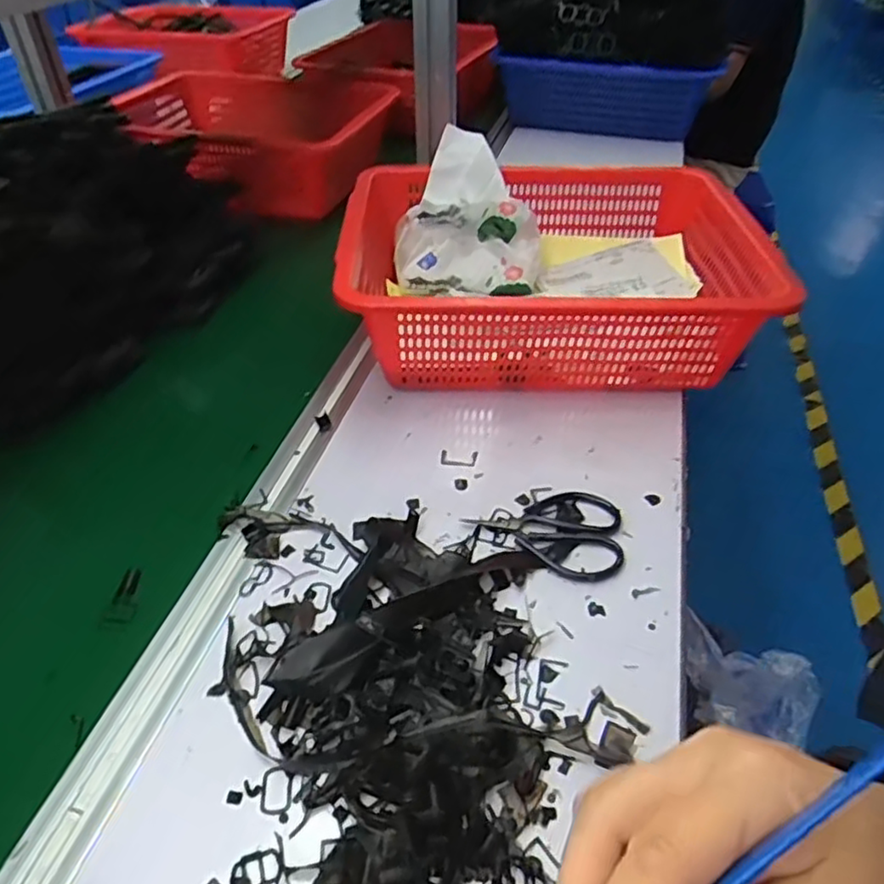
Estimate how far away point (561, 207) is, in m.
0.62
